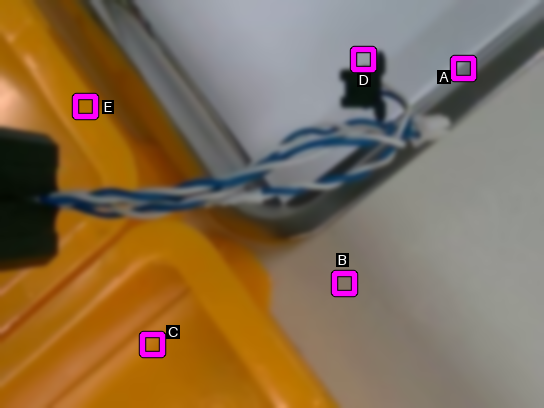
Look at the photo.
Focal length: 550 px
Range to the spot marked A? approx. 241 mm
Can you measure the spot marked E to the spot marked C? approx. 123 mm
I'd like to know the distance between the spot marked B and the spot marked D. approx. 106 mm
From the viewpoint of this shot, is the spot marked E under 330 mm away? yep
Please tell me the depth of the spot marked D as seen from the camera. approx. 257 mm
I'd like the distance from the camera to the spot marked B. approx. 256 mm
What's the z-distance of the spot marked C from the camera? approx. 278 mm
